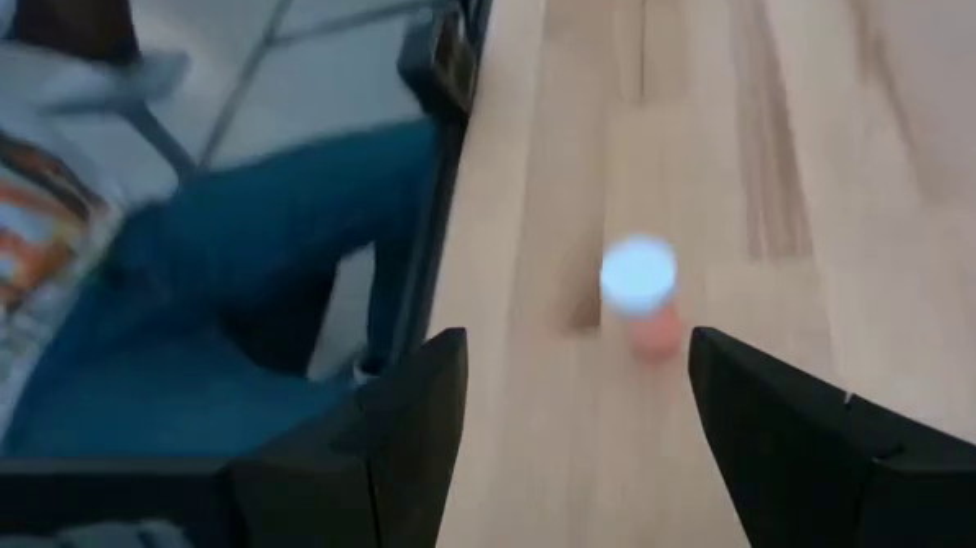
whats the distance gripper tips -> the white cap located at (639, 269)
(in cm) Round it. 8 cm
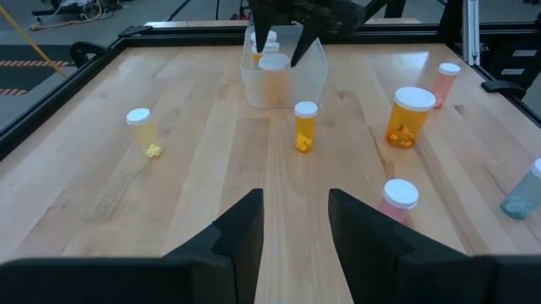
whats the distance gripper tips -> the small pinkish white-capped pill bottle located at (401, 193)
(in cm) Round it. 15 cm
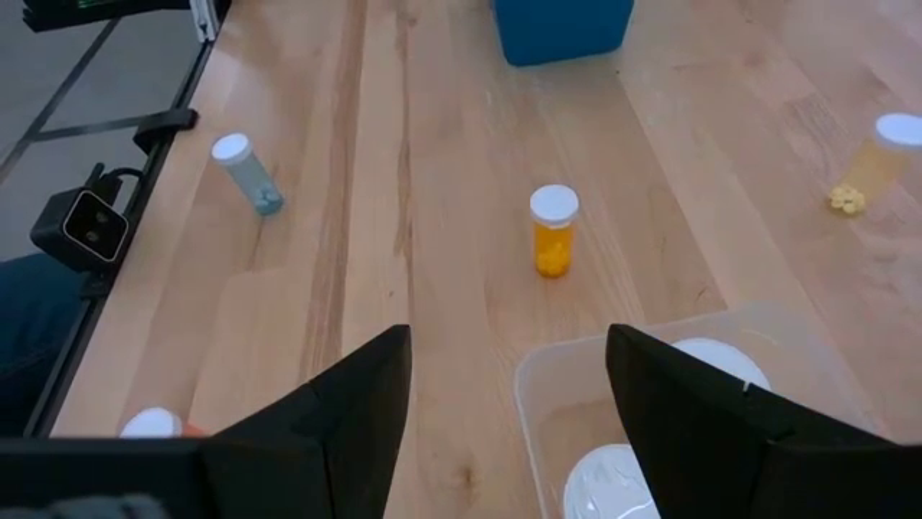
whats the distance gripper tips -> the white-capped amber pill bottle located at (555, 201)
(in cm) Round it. 16 cm
